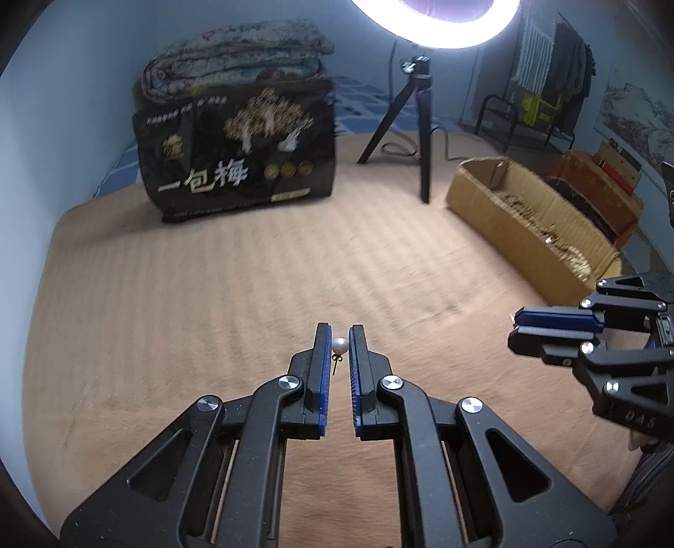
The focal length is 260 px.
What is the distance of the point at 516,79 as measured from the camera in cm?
113.0

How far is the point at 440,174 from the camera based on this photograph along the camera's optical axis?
395 millimetres

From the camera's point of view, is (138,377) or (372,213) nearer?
(138,377)

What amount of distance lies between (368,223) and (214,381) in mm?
224

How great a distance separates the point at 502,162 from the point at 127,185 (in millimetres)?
688

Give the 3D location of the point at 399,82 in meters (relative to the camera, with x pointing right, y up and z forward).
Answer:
(0.410, 1.236, 1.400)

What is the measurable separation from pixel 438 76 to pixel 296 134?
6.112 ft

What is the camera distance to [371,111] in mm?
662

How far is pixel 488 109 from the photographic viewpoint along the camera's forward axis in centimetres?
142.0

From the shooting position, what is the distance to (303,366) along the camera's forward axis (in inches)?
3.53

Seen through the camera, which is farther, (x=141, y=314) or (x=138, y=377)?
(x=141, y=314)

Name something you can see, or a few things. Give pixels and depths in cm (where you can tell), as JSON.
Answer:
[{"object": "cardboard box", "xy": [497, 210], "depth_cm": 24.5}, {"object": "tan blanket", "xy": [210, 295], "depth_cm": 21.5}, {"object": "black printed bag", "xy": [236, 151], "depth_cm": 25.3}, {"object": "white pearl earring", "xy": [339, 345], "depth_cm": 13.1}, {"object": "black tripod", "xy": [421, 126], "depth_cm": 29.5}, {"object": "orange box", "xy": [598, 185]}]

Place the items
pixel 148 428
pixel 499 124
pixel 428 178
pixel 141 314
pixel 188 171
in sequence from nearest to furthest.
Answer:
pixel 148 428 < pixel 141 314 < pixel 188 171 < pixel 428 178 < pixel 499 124

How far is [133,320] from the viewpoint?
7.27 inches

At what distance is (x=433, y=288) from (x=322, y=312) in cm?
10.8

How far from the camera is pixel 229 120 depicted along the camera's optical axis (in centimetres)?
22.8

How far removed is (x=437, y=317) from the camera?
8.45 inches

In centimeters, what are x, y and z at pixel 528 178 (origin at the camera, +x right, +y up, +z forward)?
(31.1, 14.3, 32.4)
